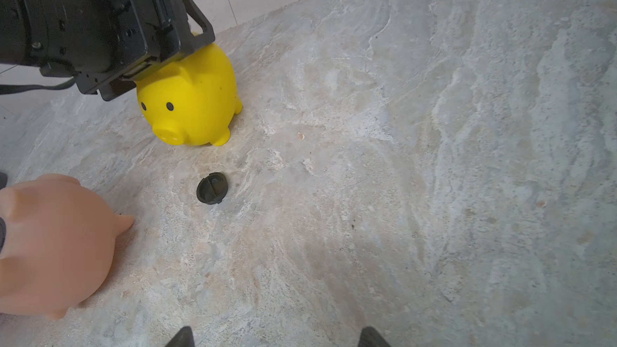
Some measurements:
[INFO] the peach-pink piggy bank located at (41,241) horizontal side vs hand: Left.
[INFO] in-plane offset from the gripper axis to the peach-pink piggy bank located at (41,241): Left 19cm, down 2cm.
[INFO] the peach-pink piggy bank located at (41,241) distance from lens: 19cm.
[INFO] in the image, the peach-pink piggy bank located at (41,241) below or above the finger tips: Above.
